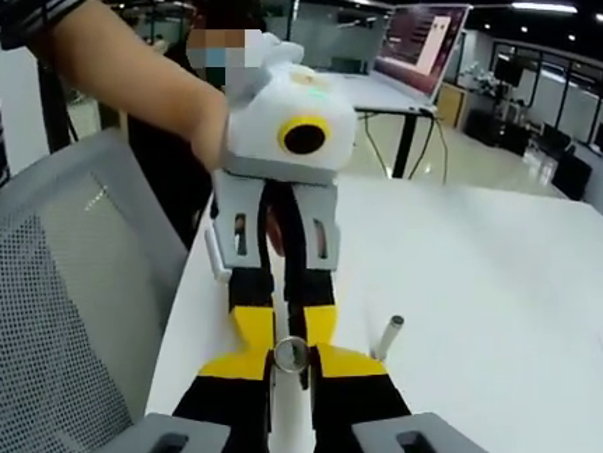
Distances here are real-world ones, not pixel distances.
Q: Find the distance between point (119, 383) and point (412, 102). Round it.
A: about 65 cm
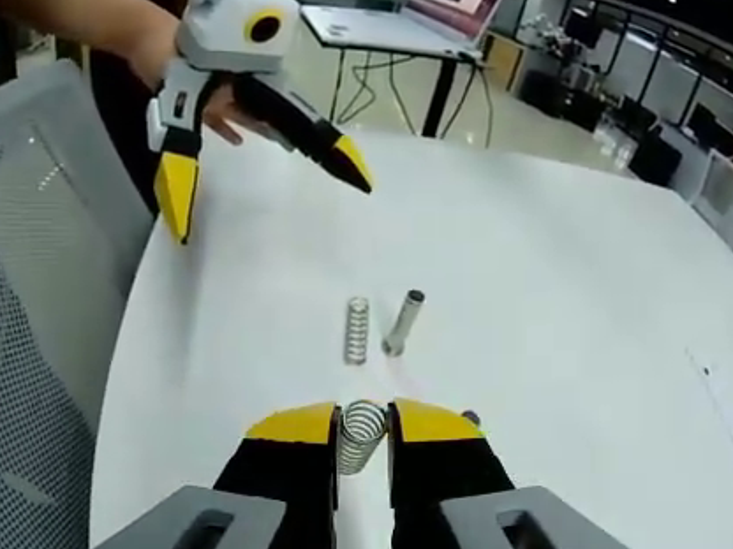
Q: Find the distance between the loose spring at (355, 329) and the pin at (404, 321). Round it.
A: about 4 cm
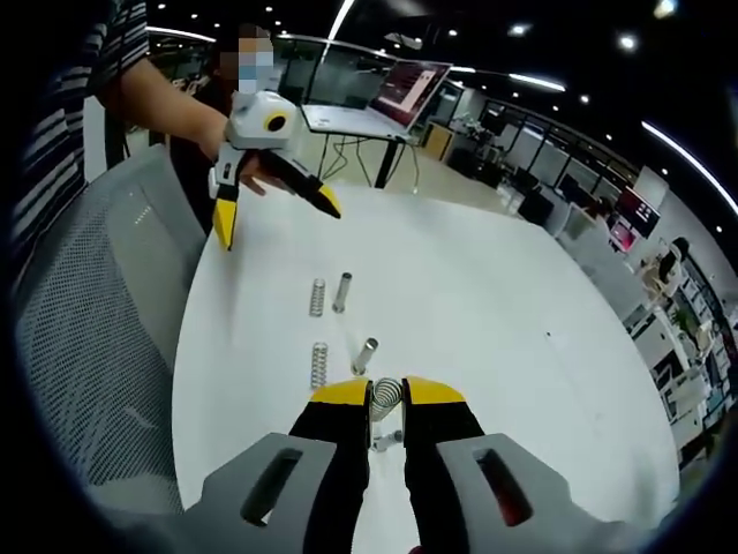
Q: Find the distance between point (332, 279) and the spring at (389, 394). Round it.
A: about 24 cm
